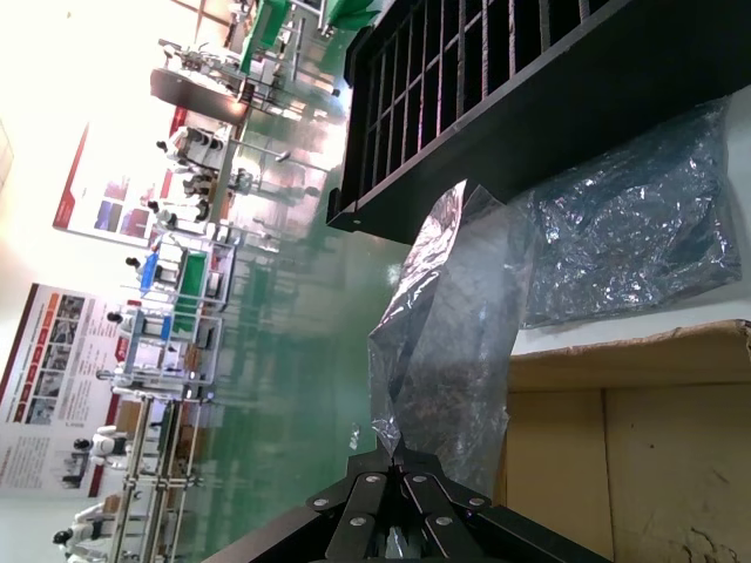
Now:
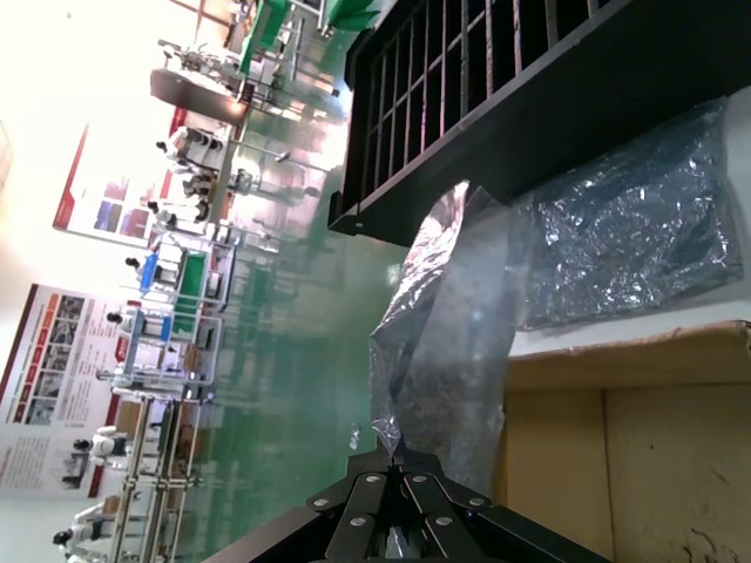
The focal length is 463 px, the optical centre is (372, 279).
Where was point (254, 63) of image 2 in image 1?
[254, 63]
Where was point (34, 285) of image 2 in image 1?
[34, 285]
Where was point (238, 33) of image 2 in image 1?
[239, 33]
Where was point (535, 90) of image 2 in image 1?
[535, 89]
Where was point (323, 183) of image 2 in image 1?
[323, 183]
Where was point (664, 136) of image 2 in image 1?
[664, 135]
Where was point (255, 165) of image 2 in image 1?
[255, 165]
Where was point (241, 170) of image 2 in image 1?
[241, 170]
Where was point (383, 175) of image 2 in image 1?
[381, 172]
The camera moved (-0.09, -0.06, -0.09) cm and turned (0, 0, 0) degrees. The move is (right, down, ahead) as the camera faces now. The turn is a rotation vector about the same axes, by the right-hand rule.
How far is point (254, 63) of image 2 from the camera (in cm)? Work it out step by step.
Same point in image 1: (254, 63)
Lens distortion: small
Corrected for the turn = (254, 63) rotated by (0, 0, 0) degrees = (254, 63)
Disparity in x = 254 - 254 = 0 px, too small to triangulate
Depth ≈ 643.3 cm
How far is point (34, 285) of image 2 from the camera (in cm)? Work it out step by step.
Same point in image 1: (34, 285)
Lens distortion: small
Corrected for the turn = (34, 285) rotated by (0, 0, 0) degrees = (34, 285)
Disparity in x = 34 - 34 = 0 px, too small to triangulate
Depth ≈ 650.6 cm
